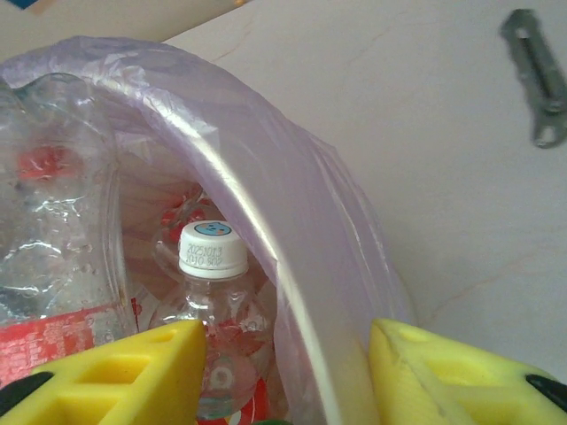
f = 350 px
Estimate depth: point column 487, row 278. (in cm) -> 31.1 cm
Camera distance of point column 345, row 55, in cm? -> 40.4 cm
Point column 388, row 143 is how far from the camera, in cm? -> 36.7 cm
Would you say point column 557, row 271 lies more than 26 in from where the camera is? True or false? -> false
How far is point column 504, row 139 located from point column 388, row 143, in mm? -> 105 mm
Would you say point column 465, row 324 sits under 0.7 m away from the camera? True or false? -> true
